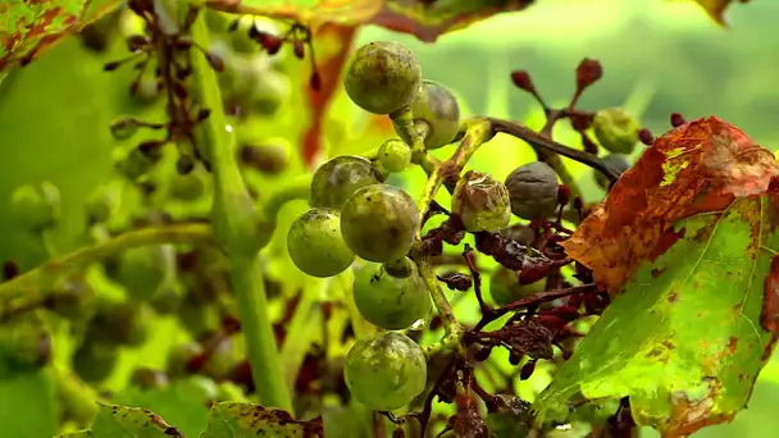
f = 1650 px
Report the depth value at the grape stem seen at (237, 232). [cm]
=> 34.8cm
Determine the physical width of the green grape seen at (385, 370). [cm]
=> 1.4cm
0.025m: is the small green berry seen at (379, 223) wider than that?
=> nope
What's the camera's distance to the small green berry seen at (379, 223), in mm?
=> 264mm
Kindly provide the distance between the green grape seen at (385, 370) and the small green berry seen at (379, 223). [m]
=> 0.026m
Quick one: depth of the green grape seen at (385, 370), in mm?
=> 274mm
